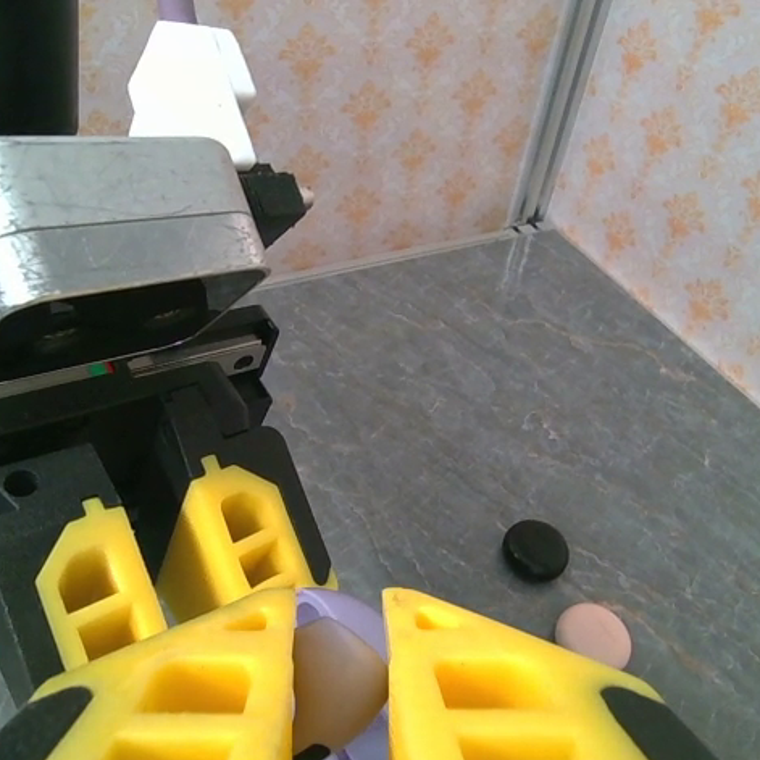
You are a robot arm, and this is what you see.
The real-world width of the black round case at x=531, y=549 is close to 4.9 cm.
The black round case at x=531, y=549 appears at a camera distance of 47.2 cm.
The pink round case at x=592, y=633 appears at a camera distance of 42.9 cm.
